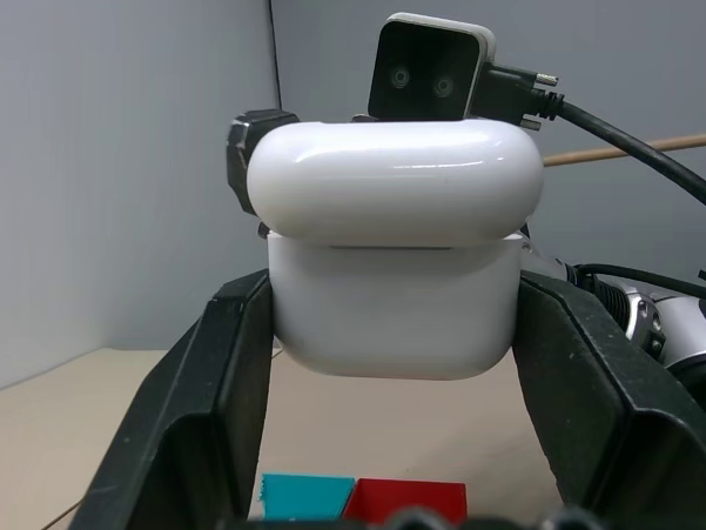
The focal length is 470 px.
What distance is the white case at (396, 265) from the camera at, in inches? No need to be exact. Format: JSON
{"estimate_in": 3}
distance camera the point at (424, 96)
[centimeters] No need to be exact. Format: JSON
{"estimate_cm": 18}
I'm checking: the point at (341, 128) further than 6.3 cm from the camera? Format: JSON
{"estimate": true}
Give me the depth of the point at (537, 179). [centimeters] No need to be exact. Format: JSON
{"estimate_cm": 8}
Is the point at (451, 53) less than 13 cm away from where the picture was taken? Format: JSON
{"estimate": false}
